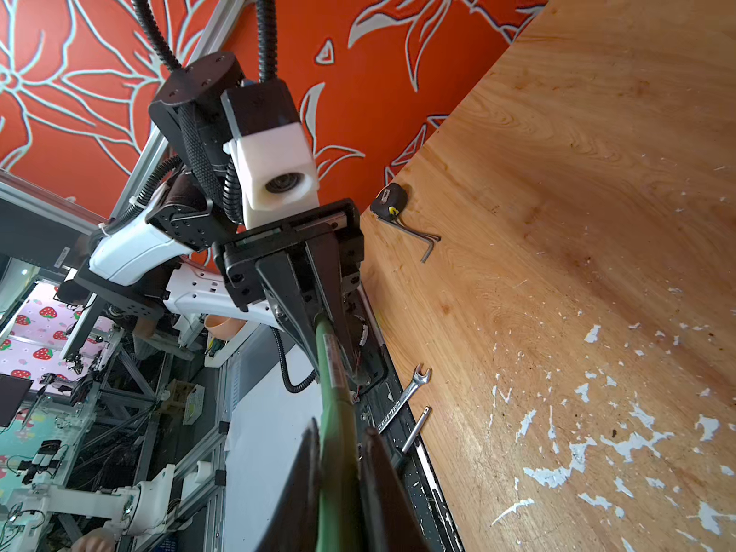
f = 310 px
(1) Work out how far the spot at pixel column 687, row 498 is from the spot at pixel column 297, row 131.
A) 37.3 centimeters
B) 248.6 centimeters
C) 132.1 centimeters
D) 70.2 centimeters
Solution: A
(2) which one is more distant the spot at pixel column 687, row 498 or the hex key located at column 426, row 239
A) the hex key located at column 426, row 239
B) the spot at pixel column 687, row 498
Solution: A
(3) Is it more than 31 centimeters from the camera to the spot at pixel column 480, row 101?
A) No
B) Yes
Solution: B
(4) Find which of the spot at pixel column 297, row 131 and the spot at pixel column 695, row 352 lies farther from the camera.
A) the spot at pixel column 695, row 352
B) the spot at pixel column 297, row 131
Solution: A
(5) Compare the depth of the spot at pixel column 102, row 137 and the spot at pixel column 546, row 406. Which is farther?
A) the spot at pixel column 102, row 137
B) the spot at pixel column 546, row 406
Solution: A
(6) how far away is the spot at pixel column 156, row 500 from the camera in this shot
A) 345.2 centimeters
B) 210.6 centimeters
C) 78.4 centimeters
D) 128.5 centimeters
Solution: C
